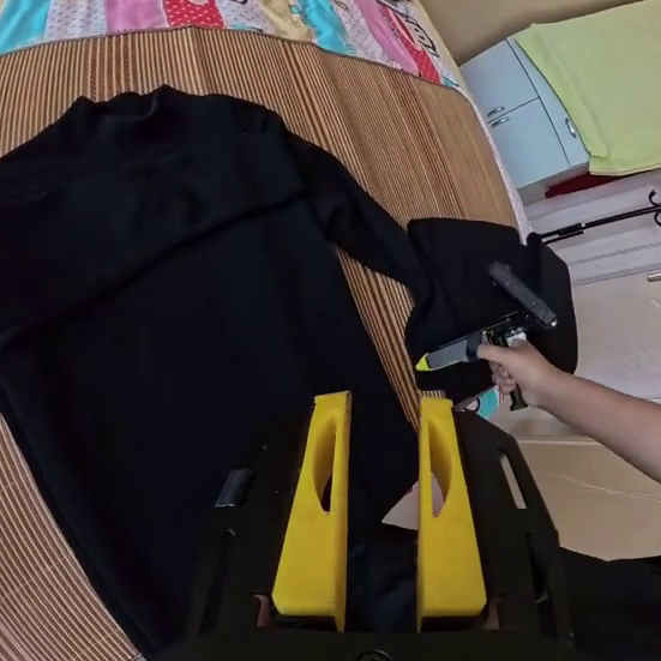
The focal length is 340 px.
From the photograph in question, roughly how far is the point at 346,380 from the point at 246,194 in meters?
0.299

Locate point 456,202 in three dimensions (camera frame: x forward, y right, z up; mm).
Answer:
(765, 291, 323)

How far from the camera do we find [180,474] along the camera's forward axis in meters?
0.351

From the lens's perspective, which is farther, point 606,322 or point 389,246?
point 606,322

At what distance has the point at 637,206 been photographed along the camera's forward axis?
148.2 cm

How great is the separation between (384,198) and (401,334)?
27.0 cm

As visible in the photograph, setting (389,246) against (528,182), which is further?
(528,182)

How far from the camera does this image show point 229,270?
440mm

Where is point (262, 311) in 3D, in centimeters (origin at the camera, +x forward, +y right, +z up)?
(44.9, -9.0, 2.7)

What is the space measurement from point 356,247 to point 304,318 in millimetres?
157

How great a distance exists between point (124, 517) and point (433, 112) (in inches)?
42.24

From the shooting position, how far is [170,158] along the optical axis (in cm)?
41.9

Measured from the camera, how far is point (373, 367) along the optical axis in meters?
0.505

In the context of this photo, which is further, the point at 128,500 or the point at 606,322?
the point at 606,322

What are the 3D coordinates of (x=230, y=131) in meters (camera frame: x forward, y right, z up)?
(0.464, -0.156, 0.300)

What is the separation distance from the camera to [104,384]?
1.106 ft

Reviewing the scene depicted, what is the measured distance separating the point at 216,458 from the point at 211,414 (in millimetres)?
53

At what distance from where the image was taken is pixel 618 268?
1.741m

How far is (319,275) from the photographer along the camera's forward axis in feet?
1.619

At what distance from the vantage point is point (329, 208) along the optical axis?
521 mm

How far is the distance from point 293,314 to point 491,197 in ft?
2.424

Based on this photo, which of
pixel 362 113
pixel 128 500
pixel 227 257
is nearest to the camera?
pixel 128 500

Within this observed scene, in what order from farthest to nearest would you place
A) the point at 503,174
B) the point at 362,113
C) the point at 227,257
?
the point at 503,174, the point at 362,113, the point at 227,257
